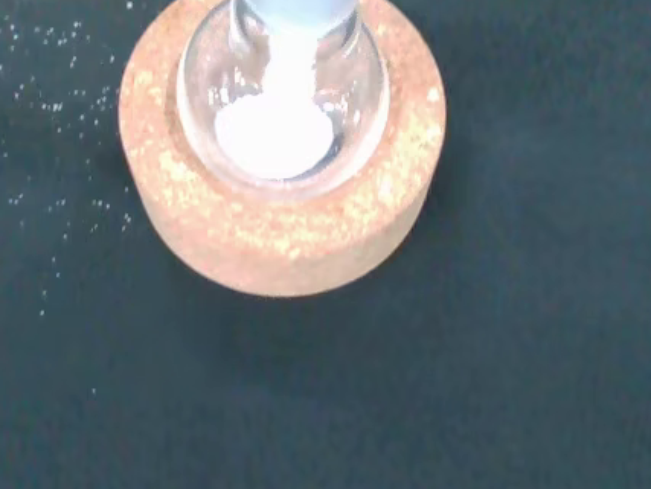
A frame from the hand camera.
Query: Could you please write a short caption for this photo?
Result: Glass vessel with white powder in a cork ring
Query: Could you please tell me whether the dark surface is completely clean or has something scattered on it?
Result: Scattered with white specks
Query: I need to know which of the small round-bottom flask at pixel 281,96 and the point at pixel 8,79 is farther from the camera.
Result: the point at pixel 8,79
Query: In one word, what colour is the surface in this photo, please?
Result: Black
